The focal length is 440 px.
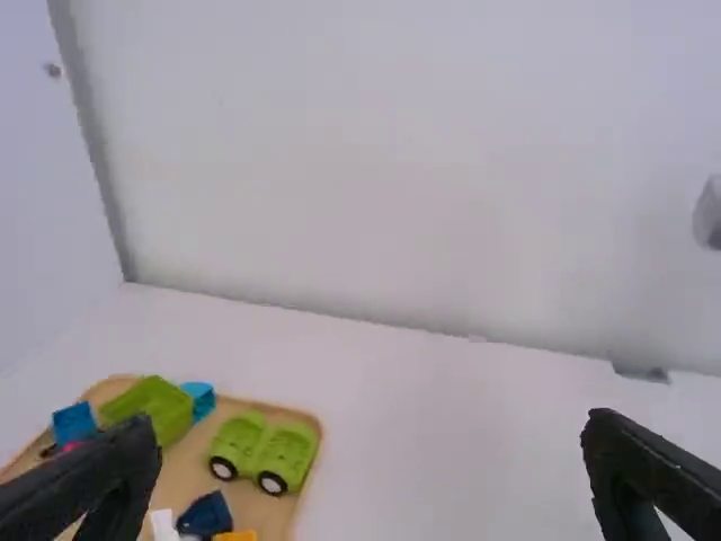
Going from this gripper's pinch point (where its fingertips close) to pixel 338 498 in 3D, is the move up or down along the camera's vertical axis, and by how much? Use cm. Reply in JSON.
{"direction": "down", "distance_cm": 16.6}

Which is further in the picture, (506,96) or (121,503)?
(506,96)

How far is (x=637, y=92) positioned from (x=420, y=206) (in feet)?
0.856

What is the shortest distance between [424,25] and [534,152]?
186 mm

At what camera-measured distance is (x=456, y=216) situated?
1.829 feet

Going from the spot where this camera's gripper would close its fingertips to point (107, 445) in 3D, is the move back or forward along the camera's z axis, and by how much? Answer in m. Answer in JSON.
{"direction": "back", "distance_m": 0.018}

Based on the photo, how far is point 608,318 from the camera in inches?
22.68

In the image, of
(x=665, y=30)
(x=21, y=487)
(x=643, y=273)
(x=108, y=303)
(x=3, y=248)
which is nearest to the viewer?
(x=21, y=487)

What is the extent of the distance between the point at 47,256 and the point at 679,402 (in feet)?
2.592

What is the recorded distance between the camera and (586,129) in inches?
18.91

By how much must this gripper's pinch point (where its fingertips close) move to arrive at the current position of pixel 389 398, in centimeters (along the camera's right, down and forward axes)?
(2.1, 10.6, 40.7)

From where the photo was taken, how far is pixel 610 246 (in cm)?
53.5

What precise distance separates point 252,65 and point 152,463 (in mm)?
527

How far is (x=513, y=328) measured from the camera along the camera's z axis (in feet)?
2.011

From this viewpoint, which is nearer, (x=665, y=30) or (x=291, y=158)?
(x=665, y=30)

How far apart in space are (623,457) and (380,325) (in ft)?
1.796

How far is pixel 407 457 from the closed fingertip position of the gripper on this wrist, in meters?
0.371

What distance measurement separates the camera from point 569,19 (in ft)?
1.430

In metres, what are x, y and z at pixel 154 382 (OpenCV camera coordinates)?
(-0.217, 0.109, 0.440)

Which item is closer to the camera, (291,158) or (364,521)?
(364,521)

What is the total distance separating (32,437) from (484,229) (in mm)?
544

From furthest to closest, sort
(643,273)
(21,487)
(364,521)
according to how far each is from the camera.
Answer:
(643,273) → (364,521) → (21,487)

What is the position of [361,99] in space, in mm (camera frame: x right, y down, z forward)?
(-11, -205, 515)

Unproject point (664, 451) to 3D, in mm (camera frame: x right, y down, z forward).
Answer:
(48, 29, 72)

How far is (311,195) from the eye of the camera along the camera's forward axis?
0.585 metres

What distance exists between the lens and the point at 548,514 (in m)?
0.386

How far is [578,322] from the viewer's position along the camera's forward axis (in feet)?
1.932
